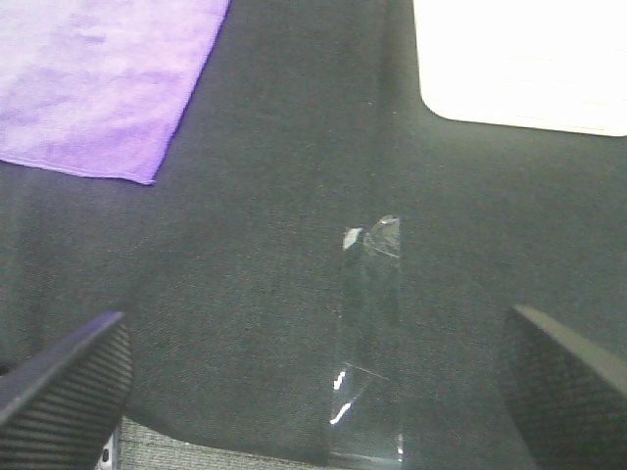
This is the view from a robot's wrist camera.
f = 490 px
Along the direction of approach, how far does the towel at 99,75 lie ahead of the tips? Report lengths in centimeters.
About 39.3cm, forward only.
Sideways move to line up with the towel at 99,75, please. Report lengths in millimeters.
Maybe 197mm to the left.
